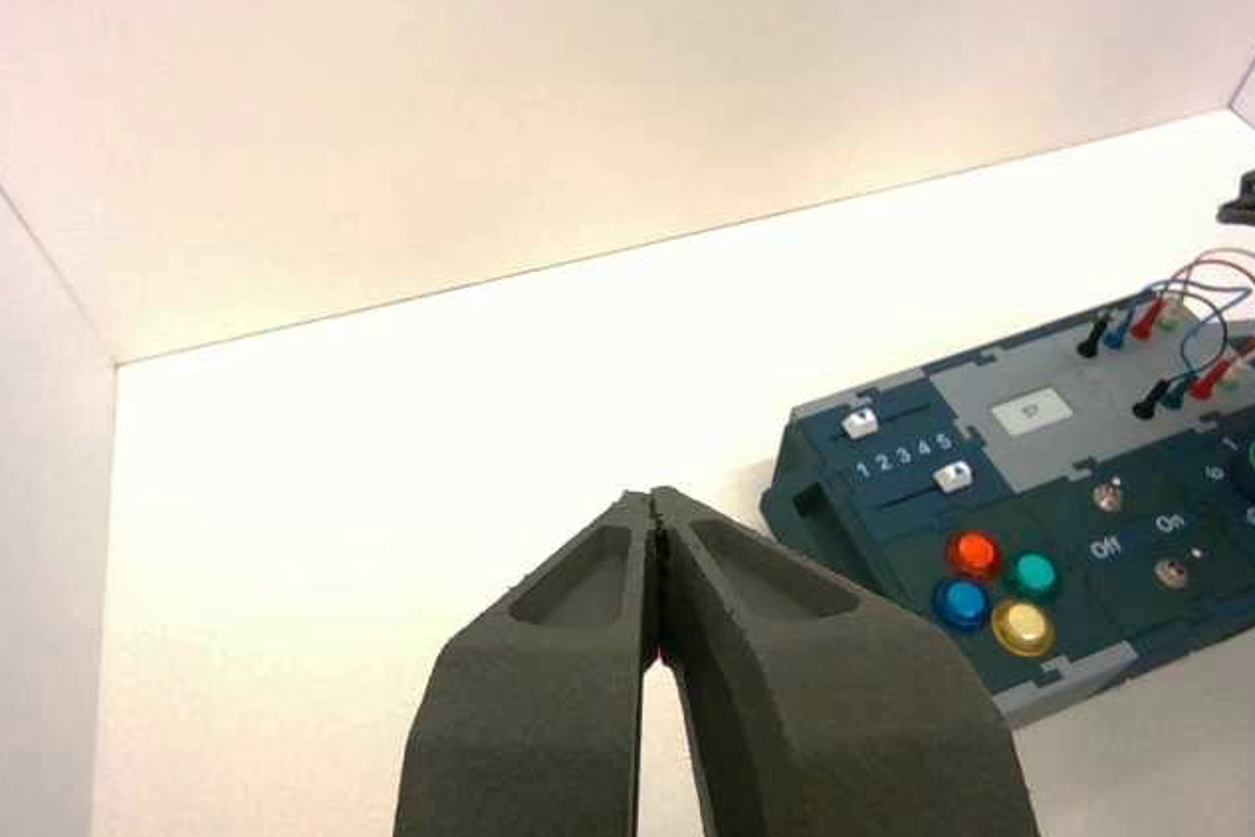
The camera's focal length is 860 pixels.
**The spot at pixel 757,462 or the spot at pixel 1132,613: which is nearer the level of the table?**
The spot at pixel 757,462

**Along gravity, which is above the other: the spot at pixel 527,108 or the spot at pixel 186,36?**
The spot at pixel 186,36

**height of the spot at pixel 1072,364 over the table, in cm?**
8.6 centimeters

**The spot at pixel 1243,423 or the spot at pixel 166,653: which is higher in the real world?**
The spot at pixel 1243,423

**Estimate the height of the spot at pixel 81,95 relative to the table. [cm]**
24.8 centimeters

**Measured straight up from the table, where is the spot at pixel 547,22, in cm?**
23.5 centimeters

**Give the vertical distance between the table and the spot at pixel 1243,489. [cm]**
9.1 centimeters

